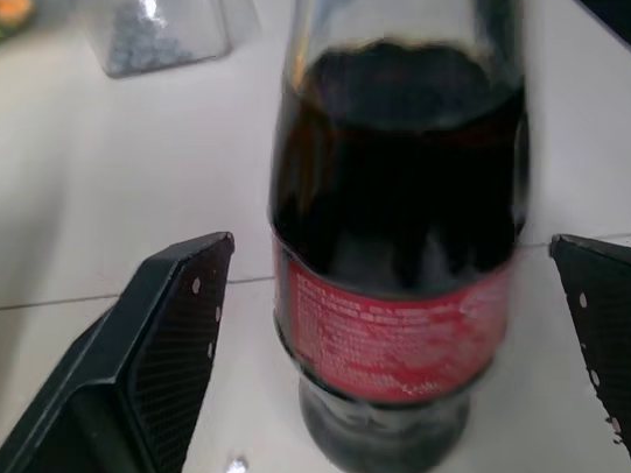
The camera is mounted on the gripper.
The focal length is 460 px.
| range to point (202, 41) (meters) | 0.388 |
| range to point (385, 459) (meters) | 0.156 |
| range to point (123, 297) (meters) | 0.068 |
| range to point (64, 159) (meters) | 0.299 |
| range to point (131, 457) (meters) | 0.062 |
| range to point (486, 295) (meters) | 0.099 |
